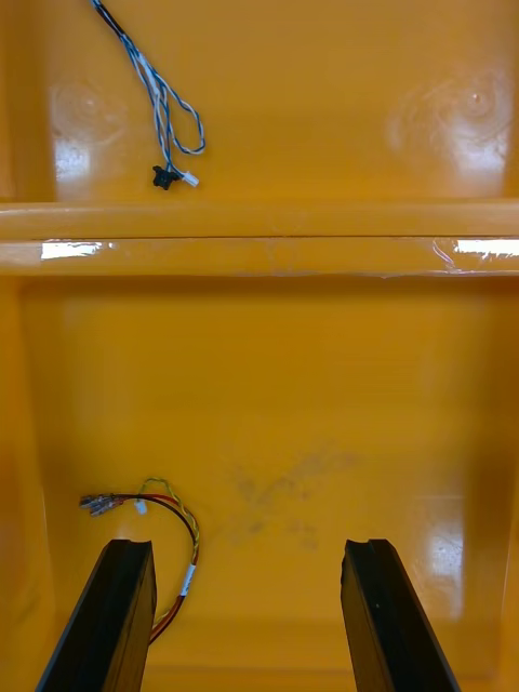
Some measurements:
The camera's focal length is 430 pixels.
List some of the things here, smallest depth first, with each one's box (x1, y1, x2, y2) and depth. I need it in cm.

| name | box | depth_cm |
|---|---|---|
| blue and white cable | [91, 0, 205, 187] | 22.7 |
| yellow plastic bin | [0, 0, 519, 692] | 25.1 |

